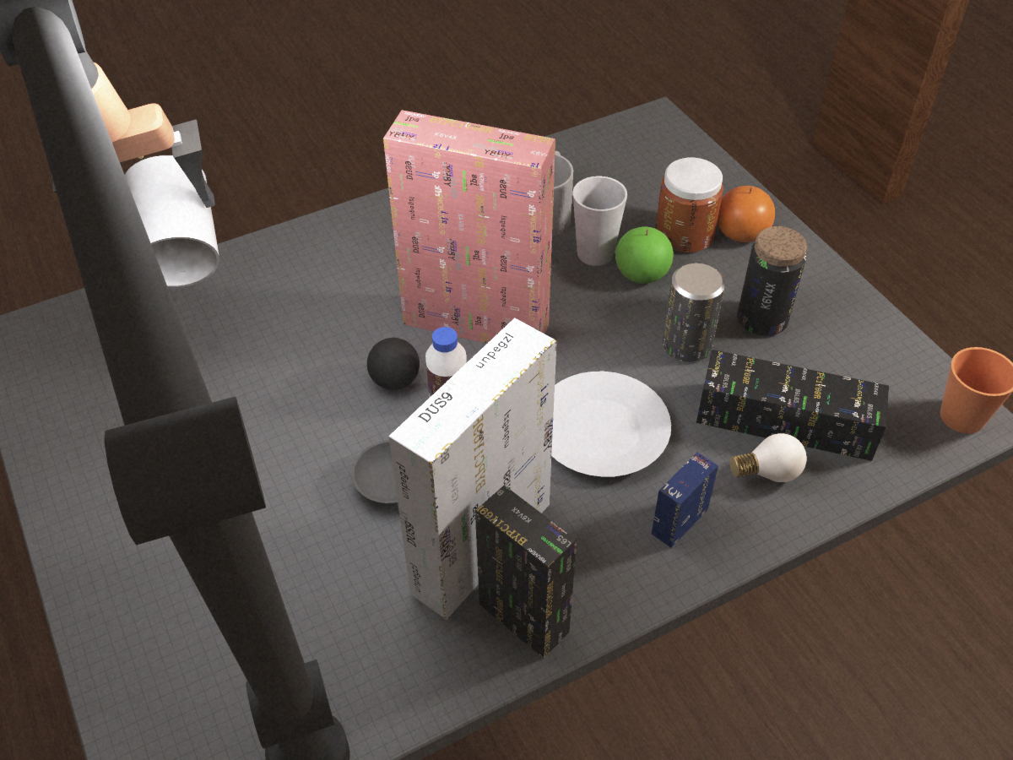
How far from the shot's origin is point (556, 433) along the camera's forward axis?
132.4 centimetres

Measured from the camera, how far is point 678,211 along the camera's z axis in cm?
149.7

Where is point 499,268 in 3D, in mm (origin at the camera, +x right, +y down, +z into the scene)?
(-9, -137, 1327)

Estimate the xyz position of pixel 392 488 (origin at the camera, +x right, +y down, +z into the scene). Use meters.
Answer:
(-0.134, 0.128, 1.278)

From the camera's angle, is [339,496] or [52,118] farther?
[339,496]

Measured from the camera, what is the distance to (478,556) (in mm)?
1103

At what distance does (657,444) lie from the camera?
130.6 cm

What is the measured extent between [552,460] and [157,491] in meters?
0.825

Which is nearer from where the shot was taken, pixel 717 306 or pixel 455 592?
pixel 455 592

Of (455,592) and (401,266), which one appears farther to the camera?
(401,266)

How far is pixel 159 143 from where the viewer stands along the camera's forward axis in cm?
107.3

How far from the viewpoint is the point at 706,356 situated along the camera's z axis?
1414 millimetres

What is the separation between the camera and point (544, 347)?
3.439ft

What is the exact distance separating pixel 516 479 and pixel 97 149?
559 mm

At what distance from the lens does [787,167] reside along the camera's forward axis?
3.095m

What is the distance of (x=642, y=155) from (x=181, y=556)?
4.119 ft

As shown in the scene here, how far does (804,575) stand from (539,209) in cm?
127.8

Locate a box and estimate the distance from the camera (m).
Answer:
(473, 458), 1.024 m
